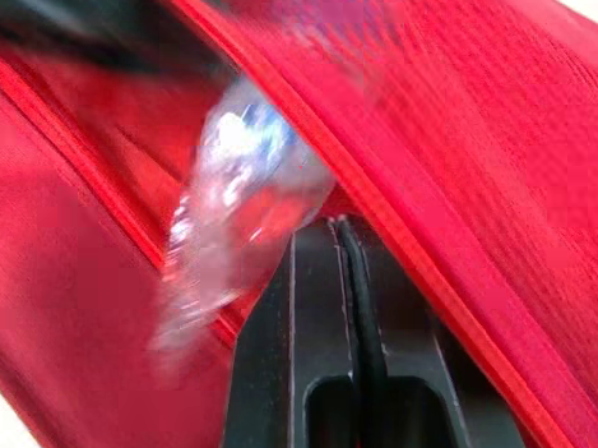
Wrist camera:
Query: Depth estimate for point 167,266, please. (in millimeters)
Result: Roughly 100 mm
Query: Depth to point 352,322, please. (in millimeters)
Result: Roughly 64 mm
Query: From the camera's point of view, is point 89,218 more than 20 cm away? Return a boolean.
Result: False
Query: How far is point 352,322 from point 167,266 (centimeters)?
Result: Roughly 4.9 cm
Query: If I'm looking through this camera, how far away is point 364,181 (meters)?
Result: Roughly 0.067 m
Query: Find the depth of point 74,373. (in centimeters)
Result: Roughly 9.9 cm
